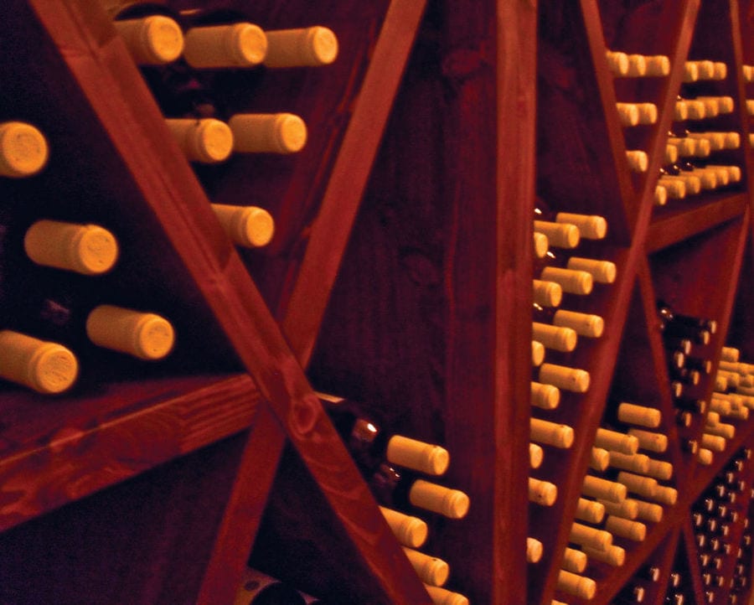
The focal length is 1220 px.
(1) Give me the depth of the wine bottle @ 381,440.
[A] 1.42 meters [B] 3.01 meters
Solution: [A]
